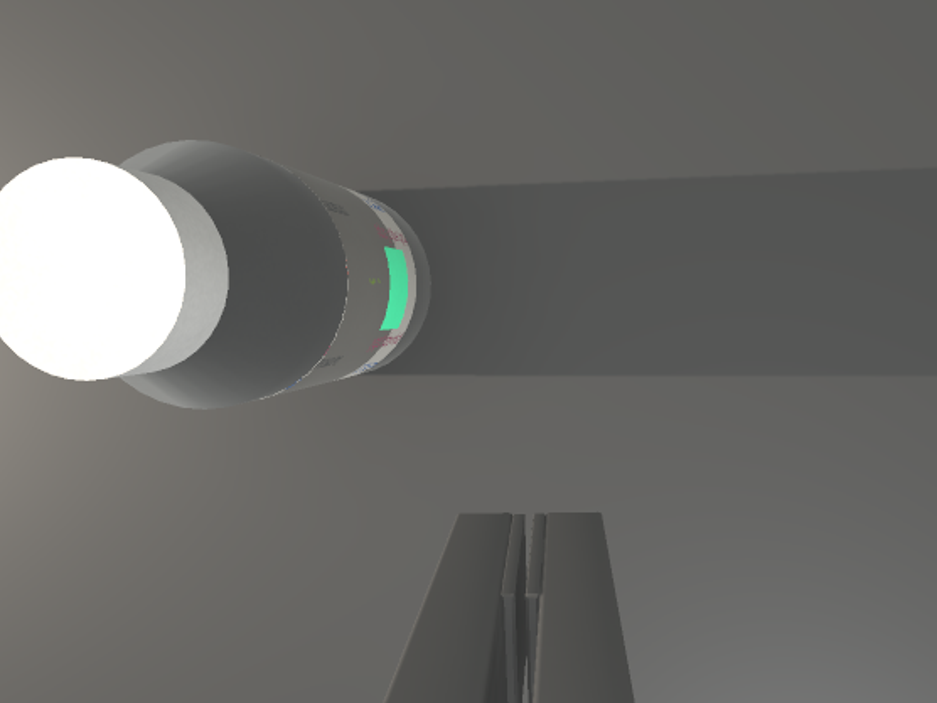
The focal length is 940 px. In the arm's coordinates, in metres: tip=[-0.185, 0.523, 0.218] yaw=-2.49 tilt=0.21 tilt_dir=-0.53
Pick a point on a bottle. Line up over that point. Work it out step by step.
Bottle: pixel (198, 275)
Going straight down, the gripper lands at: (595, 426)
Gap right in the picture ≈ -0.049 m
Gap up in the picture ≈ 0.035 m
Picture right, in the arm's axes = (cos(yaw), sin(yaw)) = (cos(-2.49), sin(-2.49)) = (-0.795, -0.606)
Picture up, in the arm's axes = (-sin(yaw), cos(yaw)) = (0.606, -0.795)
Move = gap right × picture right + gap up × picture up = -0.049 × (-0.795, -0.606) + 0.035 × (0.606, -0.795) = (0.060, 0.002) m
Target = tip + move = (-0.185, 0.523) + (0.060, 0.002) = (-0.125, 0.525) m
Distance to move = √(0.060² + 0.002²) = 0.060 m
Already lined up (within 0.02 m)? 0.060 ≥ 0.02, so no
